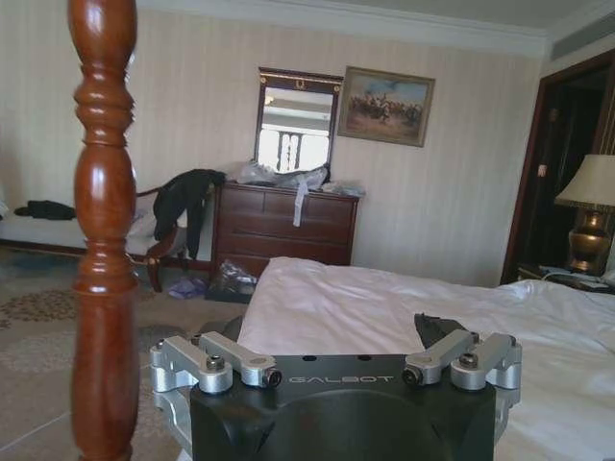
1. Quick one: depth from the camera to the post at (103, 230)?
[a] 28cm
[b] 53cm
b
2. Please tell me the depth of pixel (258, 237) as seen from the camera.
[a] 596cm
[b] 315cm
b
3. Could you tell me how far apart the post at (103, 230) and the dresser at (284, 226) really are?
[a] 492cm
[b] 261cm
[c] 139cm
b
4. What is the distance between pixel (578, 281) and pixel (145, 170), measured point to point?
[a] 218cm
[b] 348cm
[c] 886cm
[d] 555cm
b
